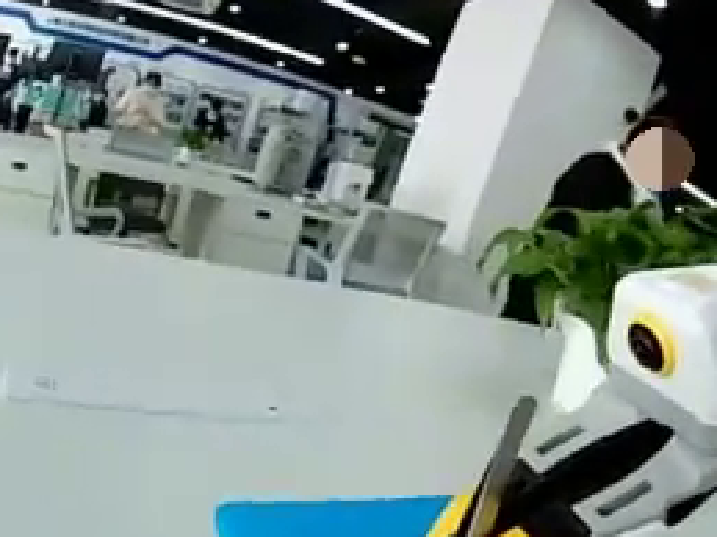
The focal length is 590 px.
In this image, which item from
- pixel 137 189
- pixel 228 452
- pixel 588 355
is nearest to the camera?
pixel 228 452

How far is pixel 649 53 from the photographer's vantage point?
3.433 meters

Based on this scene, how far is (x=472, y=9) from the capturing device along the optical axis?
3774 mm

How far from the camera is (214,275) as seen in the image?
38.13 inches

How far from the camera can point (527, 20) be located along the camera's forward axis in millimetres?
3259

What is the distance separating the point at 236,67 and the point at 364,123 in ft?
4.986

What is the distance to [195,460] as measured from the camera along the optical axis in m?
0.379

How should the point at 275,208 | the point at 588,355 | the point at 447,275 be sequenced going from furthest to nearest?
the point at 447,275 → the point at 275,208 → the point at 588,355

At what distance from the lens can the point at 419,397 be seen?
25.09 inches

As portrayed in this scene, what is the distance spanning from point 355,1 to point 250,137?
1.796 metres

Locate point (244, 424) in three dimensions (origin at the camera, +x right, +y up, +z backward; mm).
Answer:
(-96, -121, -457)

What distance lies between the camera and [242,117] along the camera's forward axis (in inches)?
235.98

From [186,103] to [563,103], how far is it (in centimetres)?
396.9

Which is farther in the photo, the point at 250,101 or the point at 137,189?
the point at 250,101

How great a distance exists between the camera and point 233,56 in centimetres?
601.1

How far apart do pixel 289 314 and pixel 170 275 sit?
0.202 meters

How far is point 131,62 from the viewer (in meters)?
5.598

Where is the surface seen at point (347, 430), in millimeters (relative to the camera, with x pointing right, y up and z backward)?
(-13, -140, -500)

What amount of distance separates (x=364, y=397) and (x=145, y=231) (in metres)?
3.333

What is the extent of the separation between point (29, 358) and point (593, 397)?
0.449 metres

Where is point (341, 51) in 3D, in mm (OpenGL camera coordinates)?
(-283, 2279, -5907)

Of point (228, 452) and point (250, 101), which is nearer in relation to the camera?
point (228, 452)

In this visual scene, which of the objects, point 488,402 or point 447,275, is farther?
point 447,275
